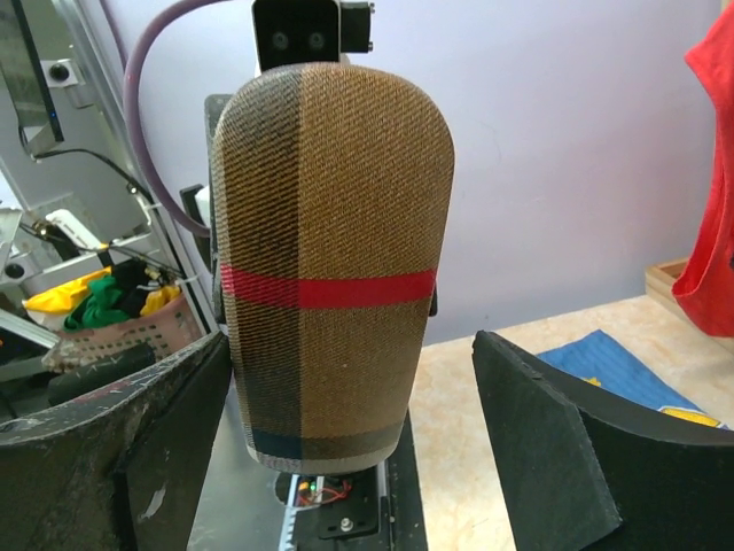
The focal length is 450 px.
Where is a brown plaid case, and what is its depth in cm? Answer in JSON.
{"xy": [333, 154], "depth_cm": 10.4}
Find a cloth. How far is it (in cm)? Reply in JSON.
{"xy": [704, 286], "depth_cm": 50.4}
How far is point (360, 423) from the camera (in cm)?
15.3
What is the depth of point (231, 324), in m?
0.131
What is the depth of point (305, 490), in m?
0.573
